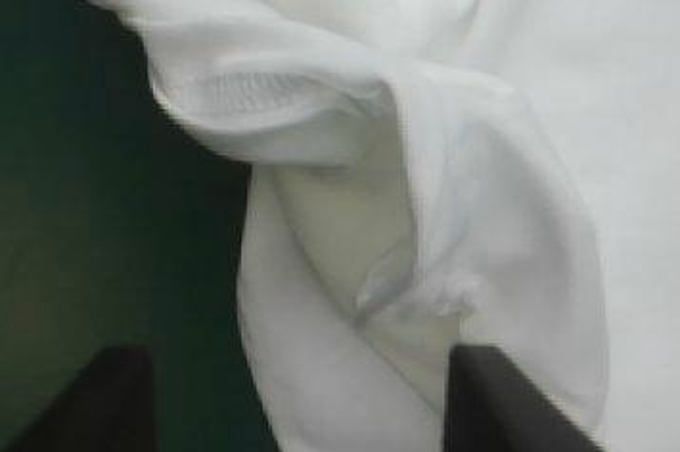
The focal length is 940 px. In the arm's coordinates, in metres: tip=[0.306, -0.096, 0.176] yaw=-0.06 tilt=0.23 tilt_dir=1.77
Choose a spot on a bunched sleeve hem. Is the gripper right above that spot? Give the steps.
Bunched sleeve hem: at (269, 96)
Going straight down, the gripper lands at: (325, 262)
Gap right in the image ≈ -0.007 m
Gap up in the image ≈ 0.038 m
Image right, in the arm's axes = (cos(yaw), sin(yaw)) = (cos(-0.06), sin(-0.06)) = (0.998, -0.060)
Image up, in the arm's axes = (-sin(yaw), cos(yaw)) = (0.060, 0.998)
Move = gap right × image right + gap up × image up = -0.007 × (0.998, -0.060) + 0.038 × (0.060, 0.998) = (-0.005, 0.038) m
Goal = tip + move = (0.306, -0.096) + (-0.005, 0.038) = (0.301, -0.058) m
Length of the move = √((-0.005)² + 0.038²) = 0.038 m
Lined up (within 0.02 m)? 0.038 ≥ 0.02, so no
